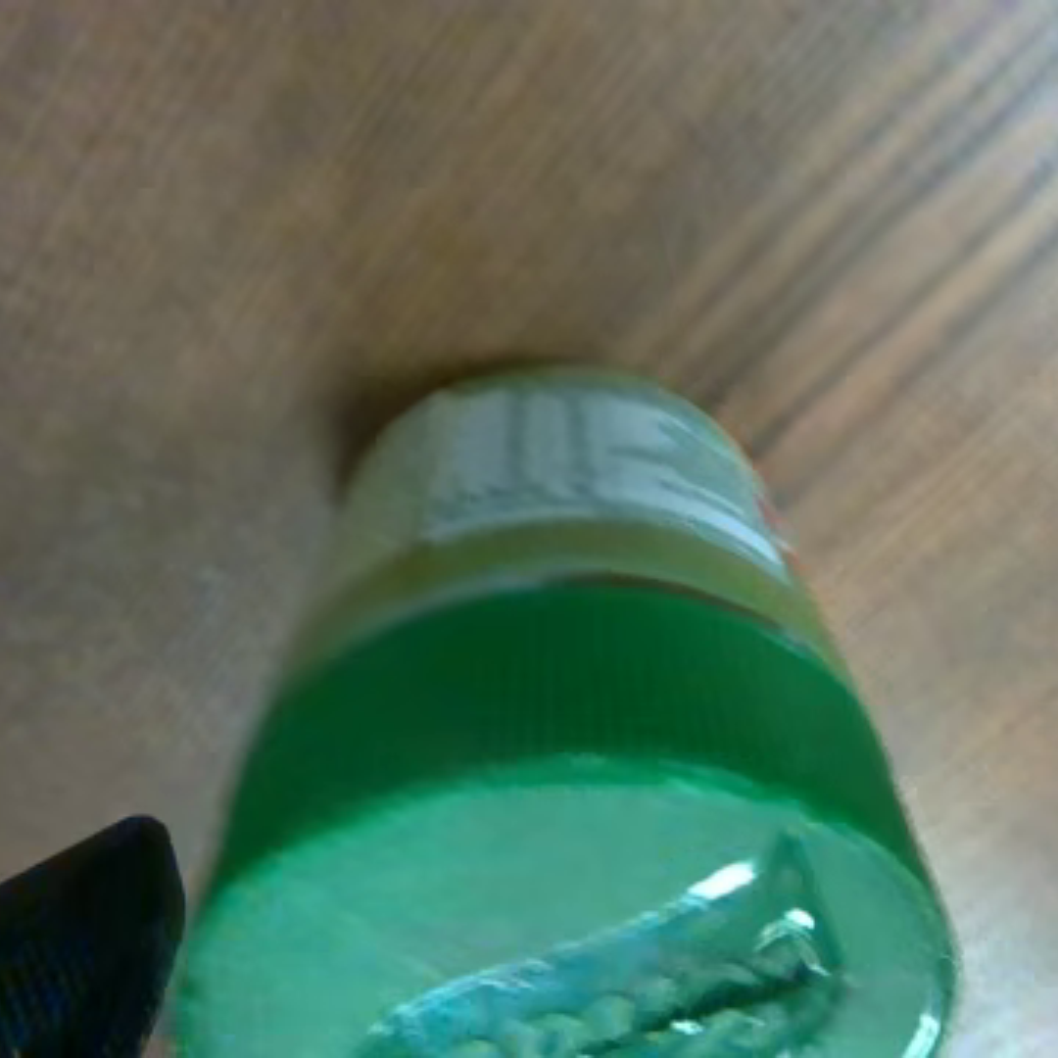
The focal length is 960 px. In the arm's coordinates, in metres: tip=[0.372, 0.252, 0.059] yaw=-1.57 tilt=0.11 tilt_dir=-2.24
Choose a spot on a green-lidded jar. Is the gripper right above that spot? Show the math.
Green-lidded jar: pixel (571, 853)
Spot straight below the gripper: (647, 876)
Offset right in the image ≈ -0.007 m
Offset up in the image ≈ 0.022 m
Image right, in the arm's axes = (cos(yaw), sin(yaw)) = (cos(-1.57), sin(-1.57)) = (0.001, -1.000)
Image up, in the arm's axes = (-sin(yaw), cos(yaw)) = (1.000, 0.001)
Move = offset right × image right + offset up × image up = -0.007 × (0.001, -1.000) + 0.022 × (1.000, 0.001) = (0.022, 0.007) m
Goal = tip + move = (0.372, 0.252) + (0.022, 0.007) = (0.394, 0.259) m
Length of the move = √(0.022² + 0.007²) = 0.023 m
Lined up (within 0.02 m)? 0.023 ≥ 0.02, so no
